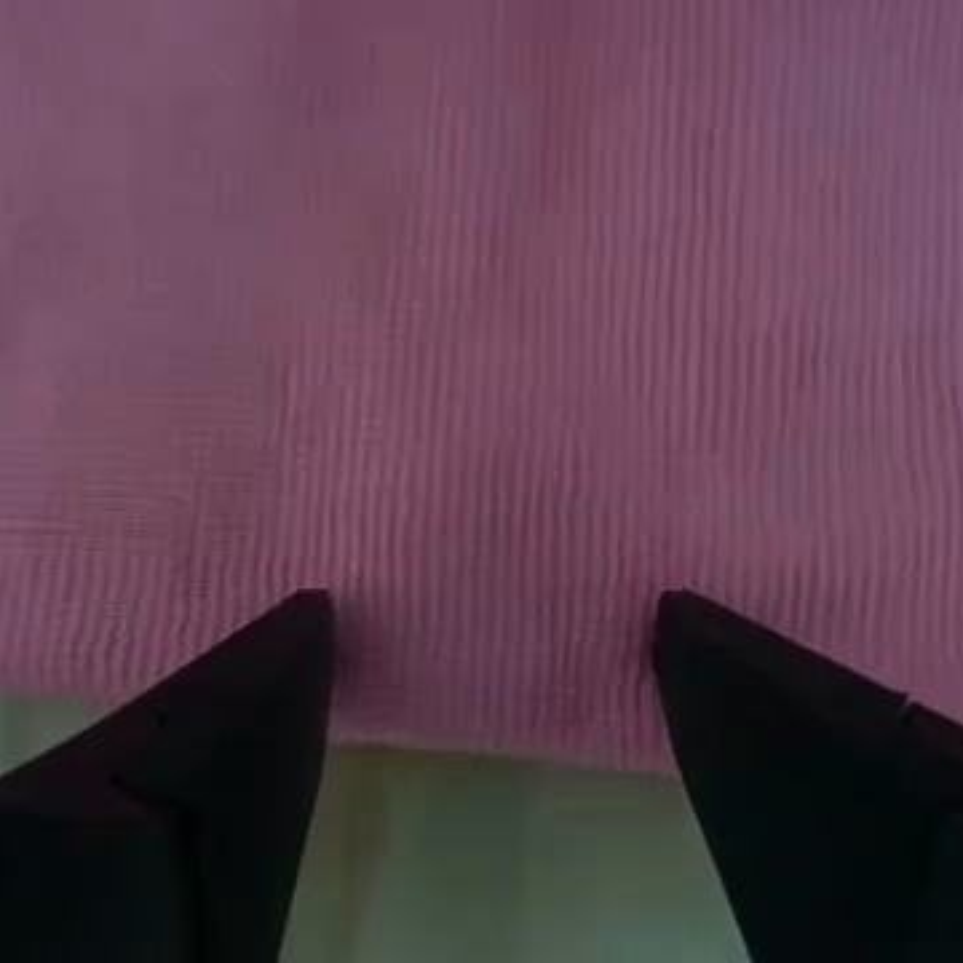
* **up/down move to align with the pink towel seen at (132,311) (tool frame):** up: 4 cm
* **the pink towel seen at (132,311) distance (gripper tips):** 7 cm
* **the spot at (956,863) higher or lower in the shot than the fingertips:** lower
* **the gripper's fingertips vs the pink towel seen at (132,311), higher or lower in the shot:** lower
